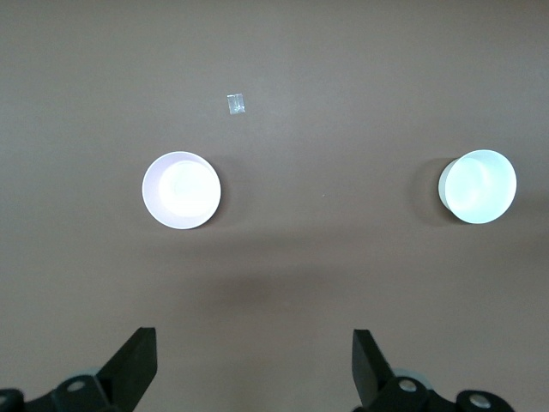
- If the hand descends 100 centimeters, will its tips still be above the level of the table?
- no
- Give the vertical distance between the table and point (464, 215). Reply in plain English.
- Relative to the table, the height of point (464, 215) is 2 centimeters.
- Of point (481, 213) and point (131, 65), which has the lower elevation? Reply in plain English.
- Of point (481, 213) and point (131, 65), point (131, 65) is lower.
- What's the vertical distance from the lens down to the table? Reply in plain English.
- The camera is 56 centimeters above the table.
